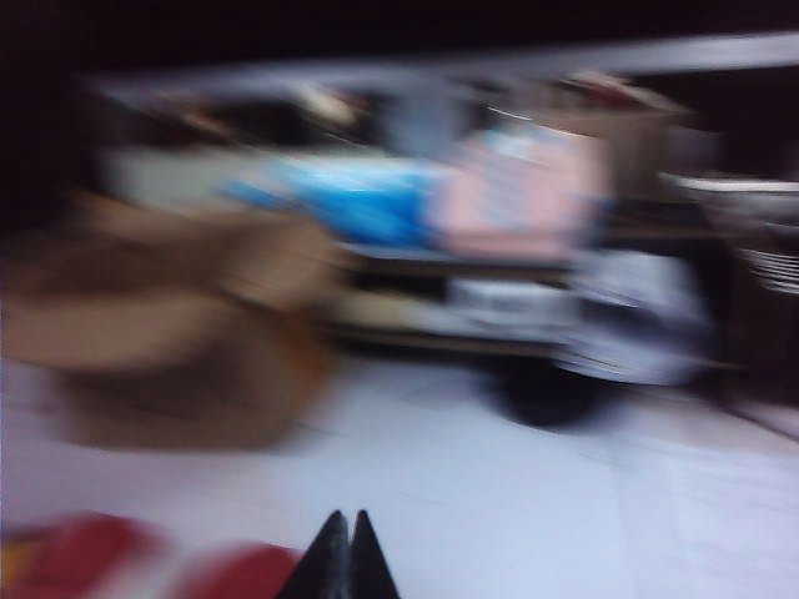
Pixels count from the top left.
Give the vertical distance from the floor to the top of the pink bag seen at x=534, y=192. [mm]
194 mm
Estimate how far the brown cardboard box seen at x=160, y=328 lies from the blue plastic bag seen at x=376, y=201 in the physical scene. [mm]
210 mm
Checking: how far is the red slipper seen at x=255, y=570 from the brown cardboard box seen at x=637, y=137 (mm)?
536 mm
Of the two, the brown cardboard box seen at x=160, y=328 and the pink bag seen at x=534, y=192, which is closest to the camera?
the brown cardboard box
